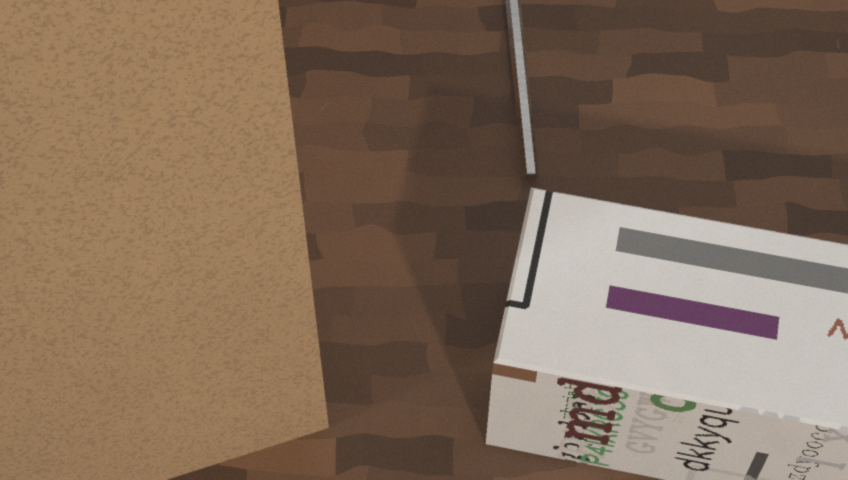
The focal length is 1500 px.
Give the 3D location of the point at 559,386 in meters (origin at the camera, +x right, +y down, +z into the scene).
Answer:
(0.028, 0.030, 0.308)

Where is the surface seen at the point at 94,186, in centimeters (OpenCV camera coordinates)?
(-5.2, -0.9, 23.8)

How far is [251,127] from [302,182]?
0.452 feet

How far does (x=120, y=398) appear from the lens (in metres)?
0.298

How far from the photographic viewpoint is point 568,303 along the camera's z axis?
312 mm

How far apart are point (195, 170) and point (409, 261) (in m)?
0.127

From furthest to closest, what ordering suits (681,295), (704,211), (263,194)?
(704,211) → (681,295) → (263,194)

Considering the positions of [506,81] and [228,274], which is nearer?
[228,274]

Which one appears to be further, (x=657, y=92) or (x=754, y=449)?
(x=657, y=92)

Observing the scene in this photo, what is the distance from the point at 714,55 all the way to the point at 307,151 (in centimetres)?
11.2

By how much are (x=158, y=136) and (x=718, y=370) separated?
130 millimetres

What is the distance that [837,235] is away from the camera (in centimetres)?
37.0

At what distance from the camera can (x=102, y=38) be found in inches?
8.32

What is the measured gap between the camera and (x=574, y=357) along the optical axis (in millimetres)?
305

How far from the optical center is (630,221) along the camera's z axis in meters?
0.322

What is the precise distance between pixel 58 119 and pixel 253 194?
0.043 metres

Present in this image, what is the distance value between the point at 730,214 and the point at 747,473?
0.076 m

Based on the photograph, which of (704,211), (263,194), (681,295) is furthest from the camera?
(704,211)

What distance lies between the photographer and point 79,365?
282mm

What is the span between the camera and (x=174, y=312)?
27.8 cm

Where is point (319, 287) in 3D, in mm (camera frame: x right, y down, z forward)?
(-25, 11, 361)

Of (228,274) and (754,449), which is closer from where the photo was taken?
(228,274)

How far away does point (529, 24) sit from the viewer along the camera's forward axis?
15.94 inches
